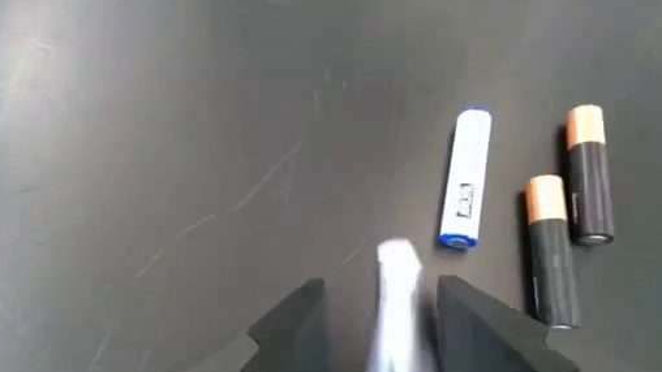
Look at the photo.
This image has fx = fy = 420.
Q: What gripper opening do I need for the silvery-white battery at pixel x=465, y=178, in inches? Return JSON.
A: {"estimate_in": 0.4}
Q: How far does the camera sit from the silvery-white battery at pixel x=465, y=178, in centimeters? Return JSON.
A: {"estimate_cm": 12.6}
